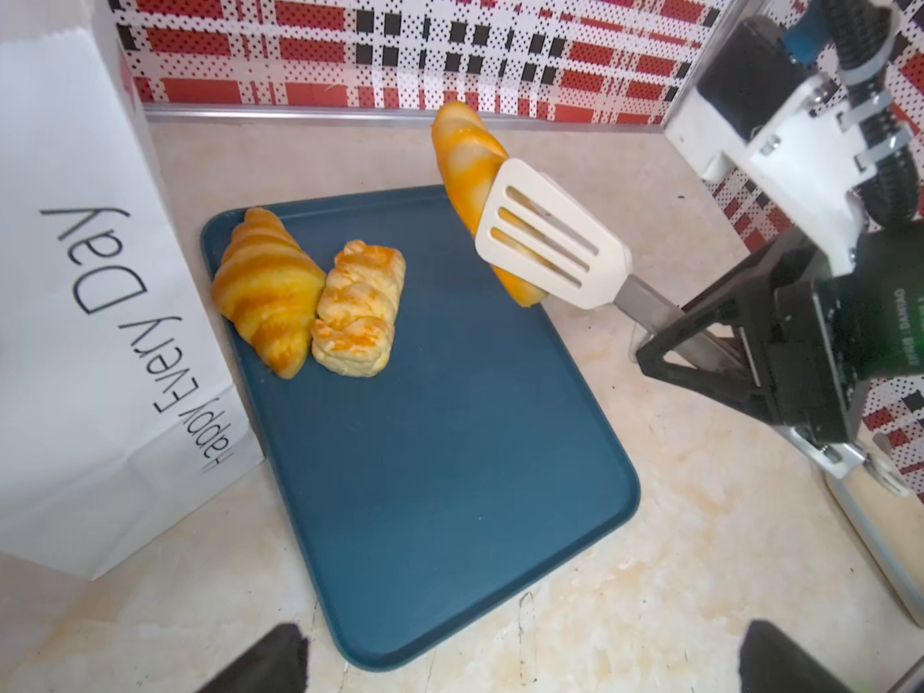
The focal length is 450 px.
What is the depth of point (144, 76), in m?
0.452
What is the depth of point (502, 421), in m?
0.398
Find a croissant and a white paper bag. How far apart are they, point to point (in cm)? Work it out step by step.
Croissant: pixel (267, 286), depth ≈ 33.5 cm
White paper bag: pixel (63, 427), depth ≈ 17.7 cm
Offset across the image ≈ 8.8 cm
Depth offset = 33.5 - 17.7 = 15.8 cm
Distance = √(offset across the image² + depth offset²) = √(8.8² + 15.8²) = 18.1 cm
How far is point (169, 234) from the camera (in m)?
0.160
